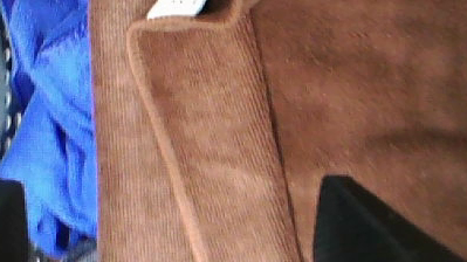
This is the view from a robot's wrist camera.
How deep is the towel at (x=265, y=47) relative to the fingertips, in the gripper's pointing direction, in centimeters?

About 11.1 centimeters

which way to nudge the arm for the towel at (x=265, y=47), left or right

Right

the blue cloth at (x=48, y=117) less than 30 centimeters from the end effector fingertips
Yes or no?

Yes

